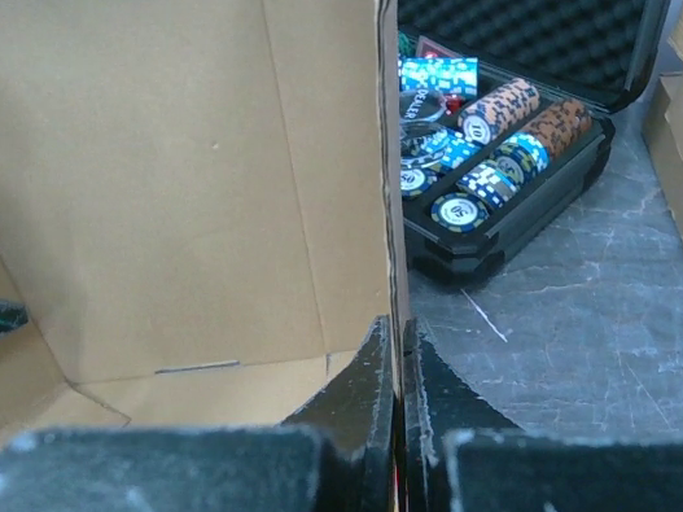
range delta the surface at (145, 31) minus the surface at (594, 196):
-201 mm
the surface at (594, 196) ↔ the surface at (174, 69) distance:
354 mm
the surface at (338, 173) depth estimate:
302 mm
